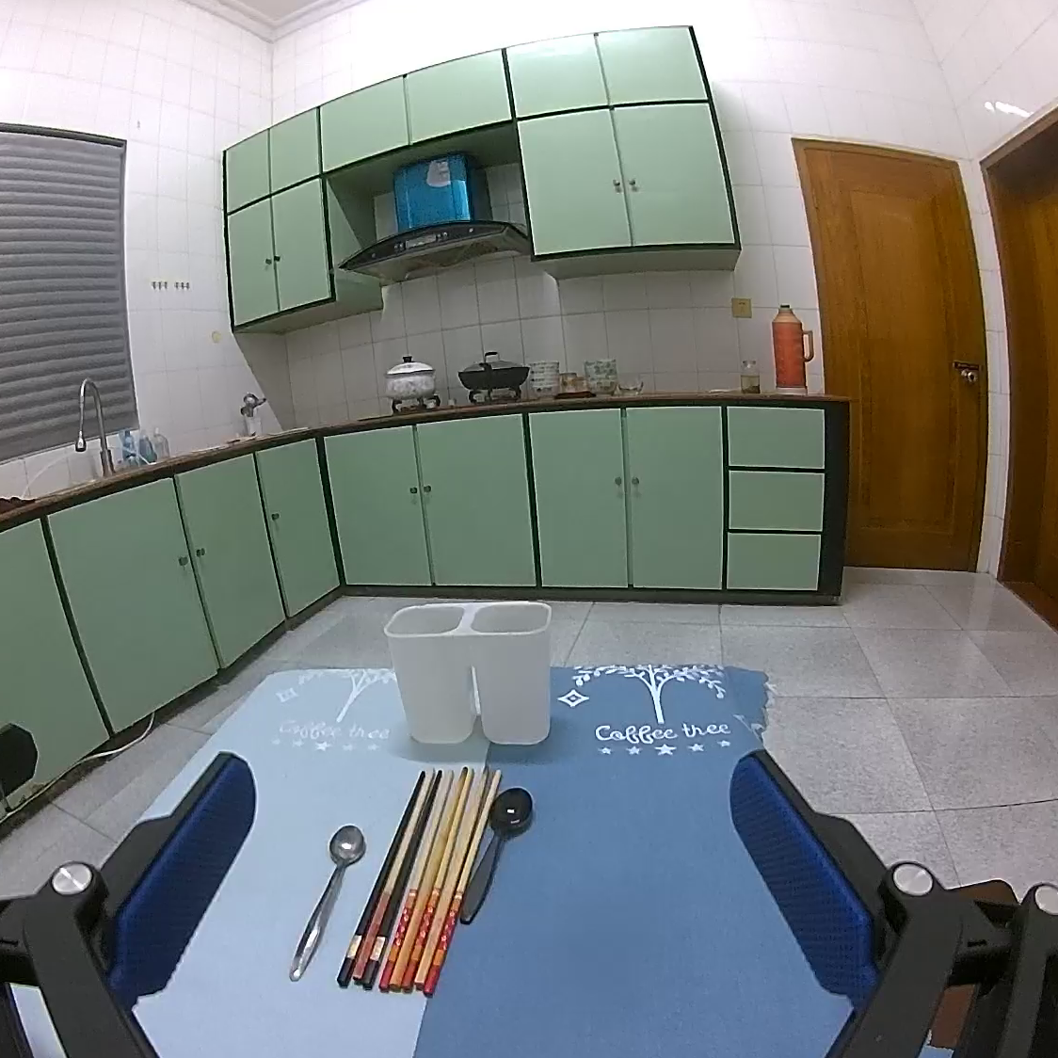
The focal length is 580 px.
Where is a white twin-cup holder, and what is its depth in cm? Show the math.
Position in the image: (442, 643)
Opposite edges: (395, 673), (549, 673)
Apparent size = 549 - 395 = 154 px
True size ≈ 14.3 cm
Depth = focal length × true size / apparent size = 580 × 14.3 / 154 = 53.9 cm
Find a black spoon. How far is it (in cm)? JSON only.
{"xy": [510, 813], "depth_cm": 43.8}
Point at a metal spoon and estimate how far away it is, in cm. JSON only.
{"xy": [348, 843], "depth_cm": 42.0}
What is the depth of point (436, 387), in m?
2.647
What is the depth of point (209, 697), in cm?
177.1
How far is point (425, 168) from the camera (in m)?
2.002
